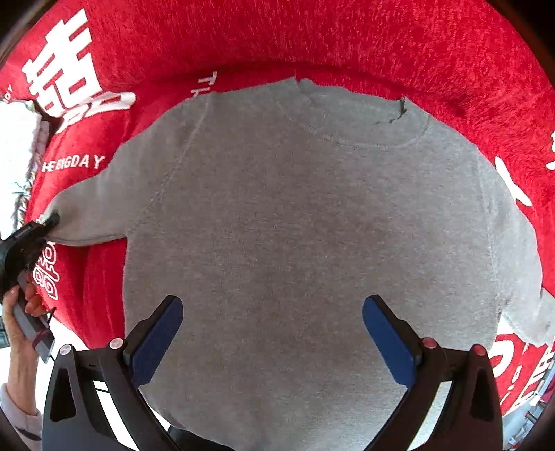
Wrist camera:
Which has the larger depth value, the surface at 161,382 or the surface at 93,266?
I think the surface at 93,266.
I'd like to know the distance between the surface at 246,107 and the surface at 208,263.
I get 17.9 cm.
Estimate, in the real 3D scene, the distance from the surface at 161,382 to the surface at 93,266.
roughly 20.4 cm
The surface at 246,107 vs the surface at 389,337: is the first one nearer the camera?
no
